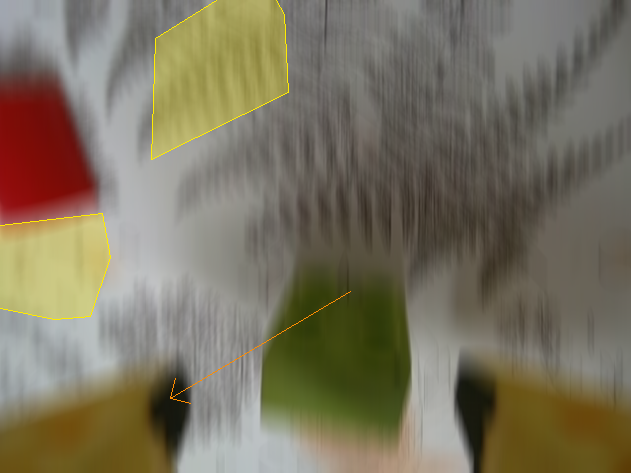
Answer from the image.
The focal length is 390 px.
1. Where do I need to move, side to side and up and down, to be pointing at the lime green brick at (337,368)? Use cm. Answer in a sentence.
Translate 0.3 centimeters to the right and 1.4 centimeters up.
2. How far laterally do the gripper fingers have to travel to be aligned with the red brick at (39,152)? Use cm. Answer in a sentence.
It's 7.1 centimeters to the left.
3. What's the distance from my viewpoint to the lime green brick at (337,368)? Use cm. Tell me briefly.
Looks like 7.8 centimeters.
